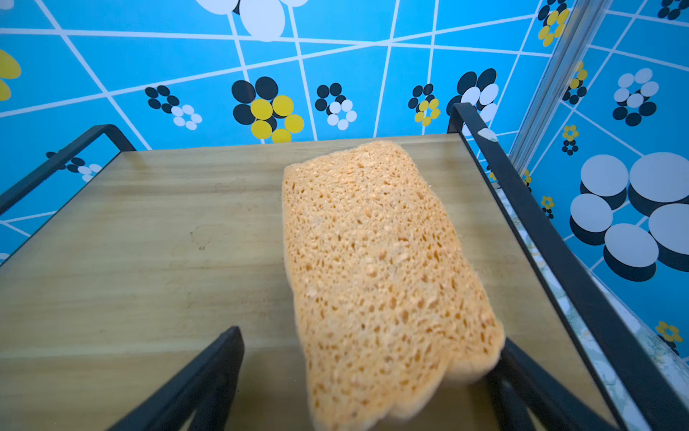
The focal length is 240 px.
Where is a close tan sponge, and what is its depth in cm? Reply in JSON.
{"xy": [398, 325], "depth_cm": 7.8}
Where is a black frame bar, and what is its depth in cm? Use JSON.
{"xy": [585, 298], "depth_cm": 8.6}
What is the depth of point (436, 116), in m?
0.502
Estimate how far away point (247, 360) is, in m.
0.099
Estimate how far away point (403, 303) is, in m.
0.082
